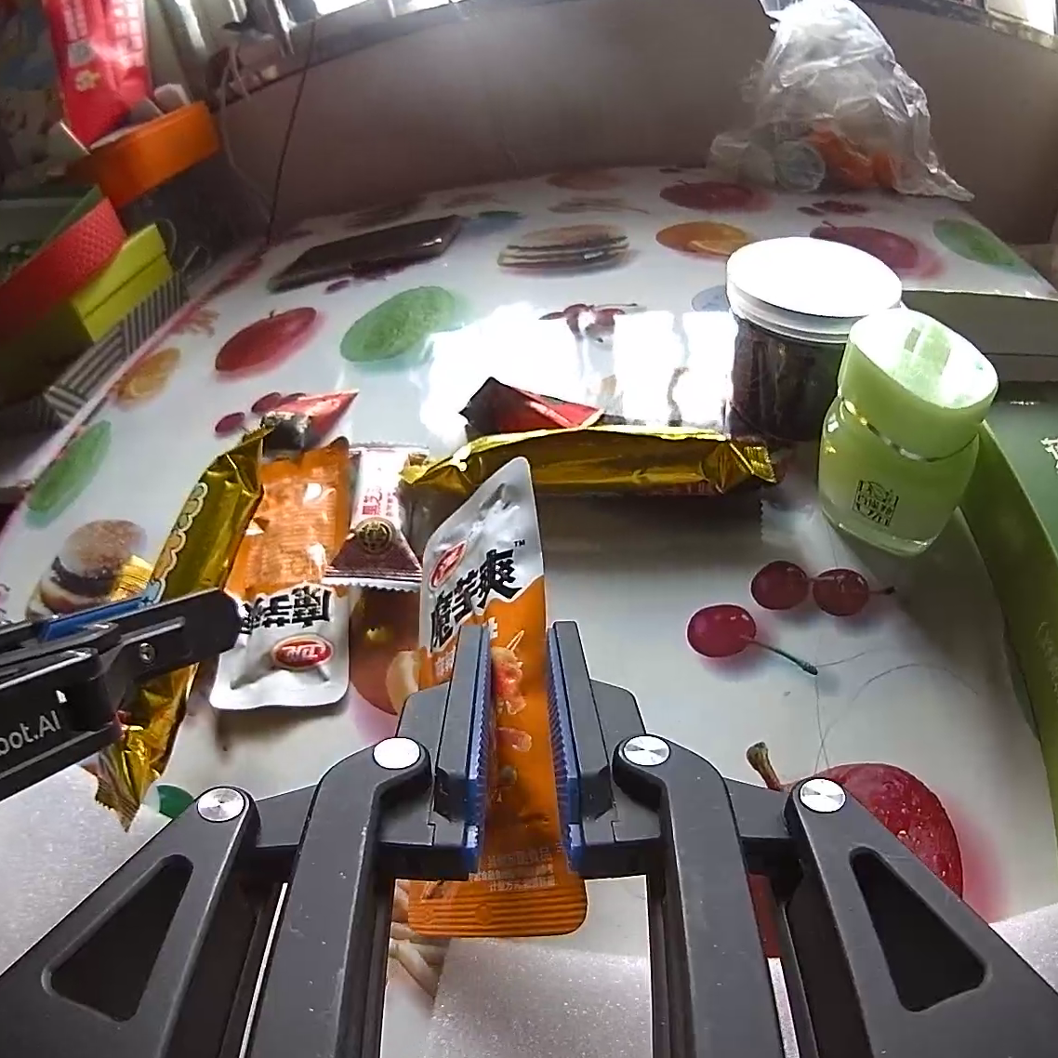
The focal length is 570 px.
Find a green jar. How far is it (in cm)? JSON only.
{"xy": [896, 460], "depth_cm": 13.8}
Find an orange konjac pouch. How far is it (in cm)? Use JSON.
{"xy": [483, 562], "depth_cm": 15.0}
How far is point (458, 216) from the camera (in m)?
0.458
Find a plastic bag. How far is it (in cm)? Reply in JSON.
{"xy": [839, 116], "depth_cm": 34.1}
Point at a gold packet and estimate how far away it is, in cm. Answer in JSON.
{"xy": [649, 460], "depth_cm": 18.9}
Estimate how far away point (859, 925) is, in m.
0.040
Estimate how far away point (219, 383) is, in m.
0.348
